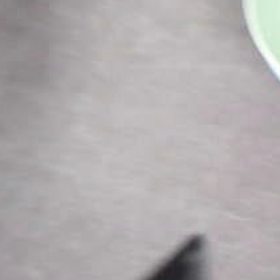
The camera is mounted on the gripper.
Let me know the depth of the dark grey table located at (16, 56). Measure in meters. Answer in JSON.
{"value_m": 0.531}
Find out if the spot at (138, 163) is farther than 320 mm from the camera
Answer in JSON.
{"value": true}
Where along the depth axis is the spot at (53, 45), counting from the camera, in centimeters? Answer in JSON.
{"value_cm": 52.1}
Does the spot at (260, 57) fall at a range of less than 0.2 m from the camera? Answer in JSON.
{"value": false}
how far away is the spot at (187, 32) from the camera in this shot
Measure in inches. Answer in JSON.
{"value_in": 19.0}
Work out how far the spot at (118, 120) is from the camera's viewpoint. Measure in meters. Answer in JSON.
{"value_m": 0.484}
